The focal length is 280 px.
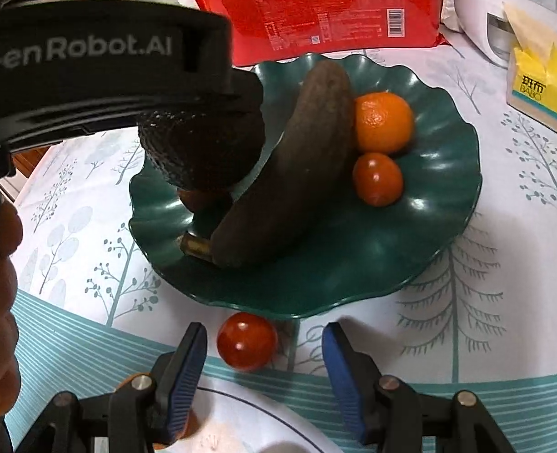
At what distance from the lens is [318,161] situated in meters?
0.12

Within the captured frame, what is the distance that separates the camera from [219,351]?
0.11 meters

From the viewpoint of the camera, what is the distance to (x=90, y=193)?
254 millimetres

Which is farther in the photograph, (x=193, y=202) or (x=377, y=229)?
(x=193, y=202)

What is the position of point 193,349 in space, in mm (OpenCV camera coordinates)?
(-32, 46, 93)

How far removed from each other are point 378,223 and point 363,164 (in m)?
0.03

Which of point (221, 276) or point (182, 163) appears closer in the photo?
point (182, 163)

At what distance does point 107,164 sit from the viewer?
0.28 meters

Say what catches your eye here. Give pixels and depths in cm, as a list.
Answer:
- mandarin (381, 123): 14.1 cm
- white plate (308, 425): 10.1 cm
- small tomato (377, 180): 13.5 cm
- red tomato (247, 341): 10.8 cm
- avocado (199, 148): 10.5 cm
- small brown fruit (197, 200): 16.5 cm

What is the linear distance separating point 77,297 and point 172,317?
106 mm

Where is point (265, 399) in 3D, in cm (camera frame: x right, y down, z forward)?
(-0.5, 8.1, 11.2)

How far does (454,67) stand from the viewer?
0.755 ft

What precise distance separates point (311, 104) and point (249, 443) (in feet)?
0.56

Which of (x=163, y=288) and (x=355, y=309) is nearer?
(x=355, y=309)

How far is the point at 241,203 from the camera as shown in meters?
0.13

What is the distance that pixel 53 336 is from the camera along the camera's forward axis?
0.533 feet

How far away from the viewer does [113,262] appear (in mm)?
186

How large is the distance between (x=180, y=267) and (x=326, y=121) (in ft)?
0.35
